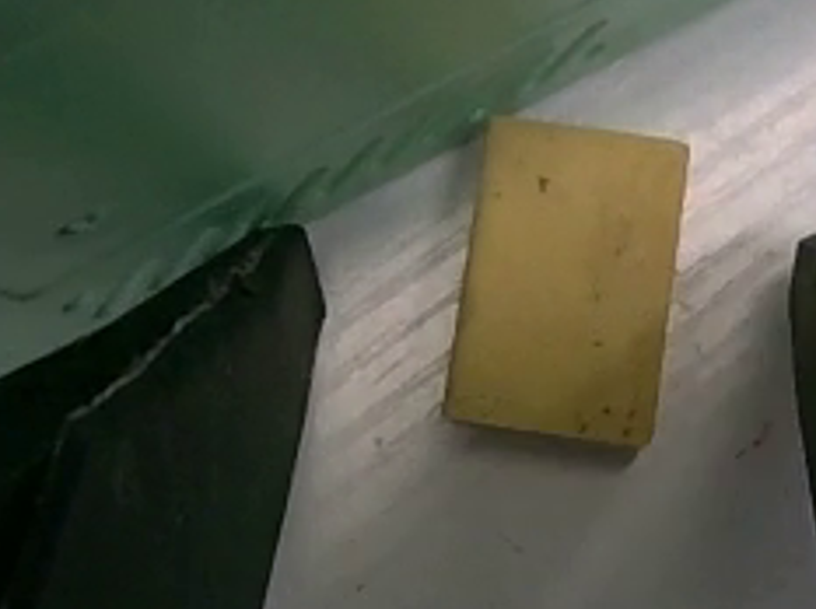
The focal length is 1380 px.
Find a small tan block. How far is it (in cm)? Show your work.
Position in the image: (572, 243)
Endpoints: (547, 432), (590, 130)
Apparent span = sqrt((590 - 547)**2 + (432 - 130)**2) = 305 px
Physical span ~ 3.1 cm
Distance from the camera = focal length * physical span / apparent span = 1380 * 3.1 / 305 = 14.0 cm
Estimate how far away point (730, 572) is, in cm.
14.7
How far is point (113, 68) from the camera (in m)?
0.088
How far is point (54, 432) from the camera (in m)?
0.089
